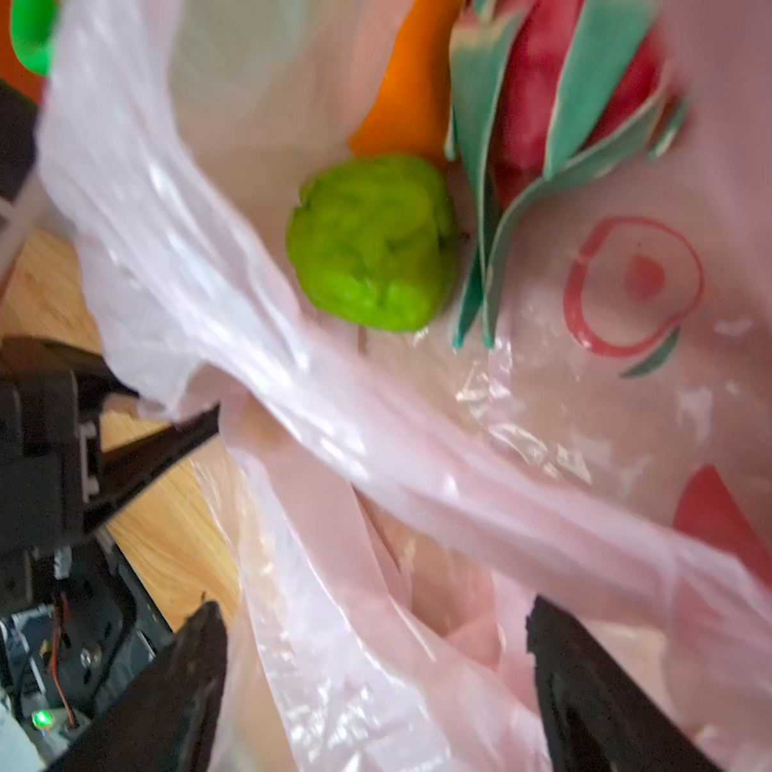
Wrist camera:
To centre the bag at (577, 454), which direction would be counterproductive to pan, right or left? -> left
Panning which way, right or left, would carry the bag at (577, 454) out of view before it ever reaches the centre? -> left
